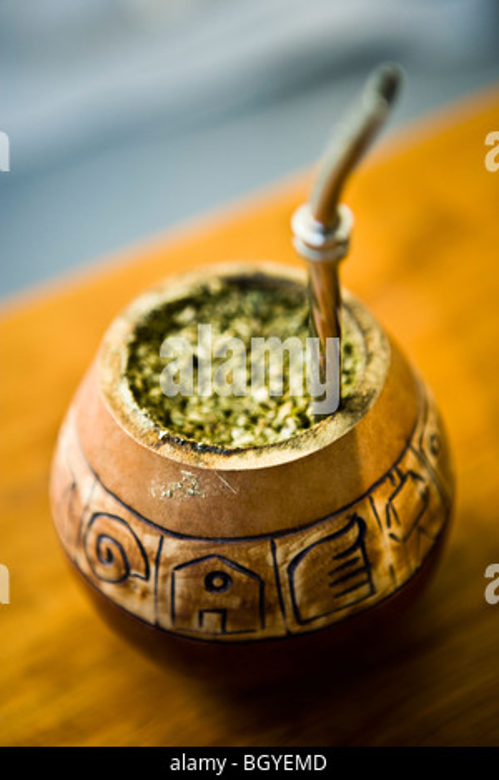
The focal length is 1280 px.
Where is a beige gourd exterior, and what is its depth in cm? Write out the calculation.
Pixel: (251, 499)
Opposite edges: (55, 509), (451, 489)
Apparent size = sqrt((451 - 55)^2 + (509 - 489)^2) = 397 px
Actual size ≈ 9.7 cm
Distance from the camera = focal length * actual size / apparent size = 1280 * 9.7 / 397 = 31.3 cm
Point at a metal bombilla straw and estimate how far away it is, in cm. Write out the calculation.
Pixel: (331, 215)
Opposite edges: (318, 418), (381, 65)
Apparent size = sqrt((381 - 318)^2 + (418 - 65)^2) = 359 px
Actual size ≈ 7.9 cm
Distance from the camera = focal length * actual size / apparent size = 1280 * 7.9 / 359 = 28.2 cm
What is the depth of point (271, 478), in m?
0.300
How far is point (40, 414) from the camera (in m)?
0.428
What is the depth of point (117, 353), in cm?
33.2
